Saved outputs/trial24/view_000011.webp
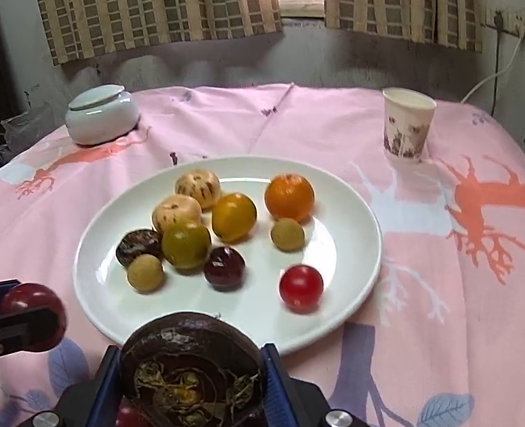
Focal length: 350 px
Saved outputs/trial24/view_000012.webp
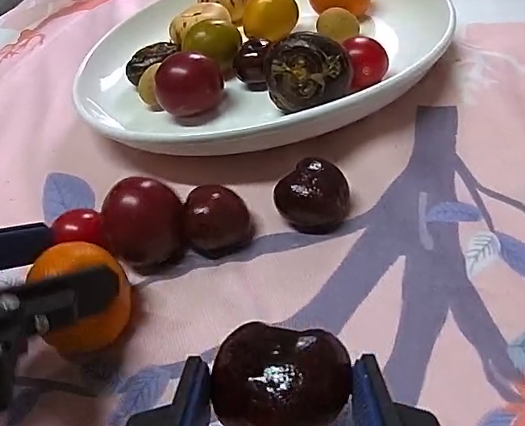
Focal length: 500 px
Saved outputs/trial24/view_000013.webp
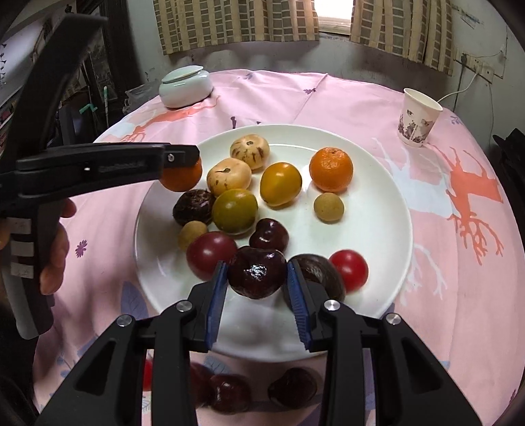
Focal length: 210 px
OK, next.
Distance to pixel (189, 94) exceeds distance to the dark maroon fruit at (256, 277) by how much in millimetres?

301

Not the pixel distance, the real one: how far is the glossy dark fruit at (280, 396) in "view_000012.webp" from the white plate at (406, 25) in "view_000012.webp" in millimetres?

285

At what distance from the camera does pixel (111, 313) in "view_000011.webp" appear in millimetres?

236

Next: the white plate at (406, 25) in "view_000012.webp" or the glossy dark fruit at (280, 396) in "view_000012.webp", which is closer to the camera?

glossy dark fruit

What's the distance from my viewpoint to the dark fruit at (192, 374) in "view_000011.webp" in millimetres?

92

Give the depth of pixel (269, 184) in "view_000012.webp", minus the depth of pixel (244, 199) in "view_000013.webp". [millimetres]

75

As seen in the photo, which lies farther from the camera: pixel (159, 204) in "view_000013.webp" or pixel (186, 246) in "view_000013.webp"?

pixel (159, 204) in "view_000013.webp"

